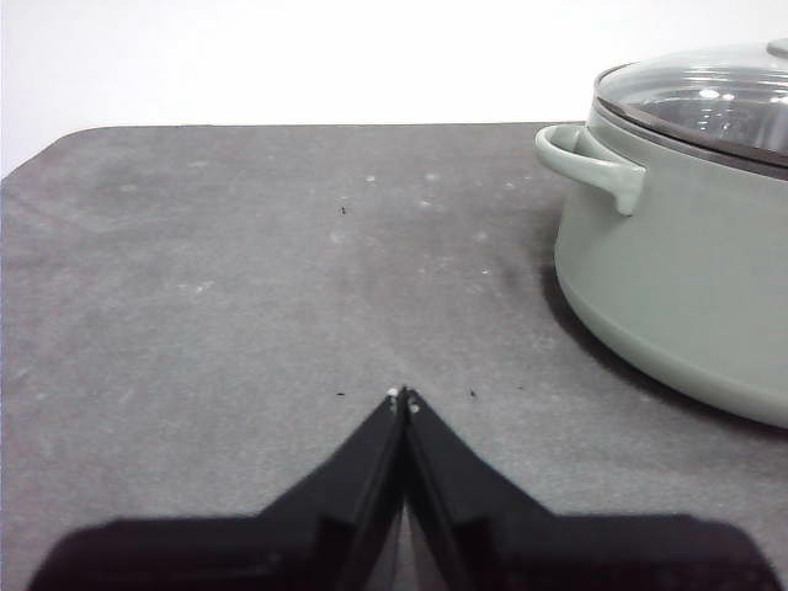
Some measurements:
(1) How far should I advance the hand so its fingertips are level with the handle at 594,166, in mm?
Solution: About 158 millimeters
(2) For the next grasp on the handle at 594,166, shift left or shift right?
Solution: Right
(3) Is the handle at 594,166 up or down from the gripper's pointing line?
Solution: Up
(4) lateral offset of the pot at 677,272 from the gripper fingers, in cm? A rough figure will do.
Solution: Right 13 centimeters
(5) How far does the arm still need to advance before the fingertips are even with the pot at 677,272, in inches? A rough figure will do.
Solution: About 5 inches
